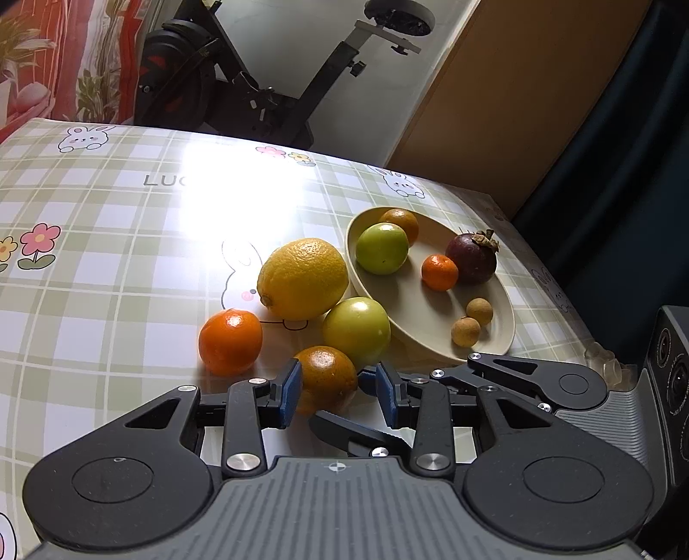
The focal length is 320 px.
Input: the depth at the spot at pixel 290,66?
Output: The camera is 103.4 cm from the spot at pixel 290,66.
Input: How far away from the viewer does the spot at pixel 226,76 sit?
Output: 82.6 cm from the camera.
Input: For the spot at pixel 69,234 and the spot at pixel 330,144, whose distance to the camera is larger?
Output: The more distant is the spot at pixel 330,144.
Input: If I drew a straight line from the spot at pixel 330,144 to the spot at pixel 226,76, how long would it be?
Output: Straight line: 55.0 cm.
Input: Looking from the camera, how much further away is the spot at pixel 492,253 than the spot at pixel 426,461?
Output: The spot at pixel 492,253 is farther by 24.8 cm.
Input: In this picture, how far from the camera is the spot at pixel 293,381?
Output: Close to 12.3 cm.
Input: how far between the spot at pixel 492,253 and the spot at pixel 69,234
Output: Best guess: 40.0 cm.
